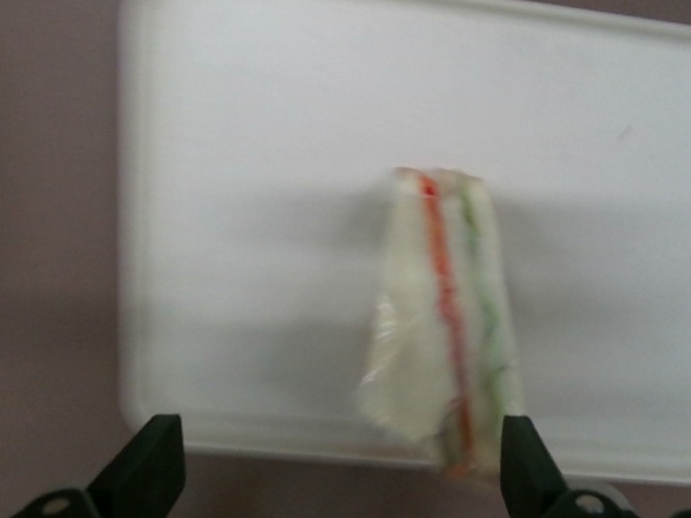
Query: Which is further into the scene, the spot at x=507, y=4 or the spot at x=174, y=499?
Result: The spot at x=507, y=4 is further.
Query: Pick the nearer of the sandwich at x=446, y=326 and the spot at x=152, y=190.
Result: I'd say the sandwich at x=446, y=326.
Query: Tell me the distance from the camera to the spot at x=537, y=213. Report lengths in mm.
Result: Estimated at 295 mm.
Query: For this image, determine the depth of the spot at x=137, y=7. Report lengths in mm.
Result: The depth is 275 mm.
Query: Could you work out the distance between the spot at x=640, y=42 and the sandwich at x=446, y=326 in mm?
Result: Close to 181 mm.
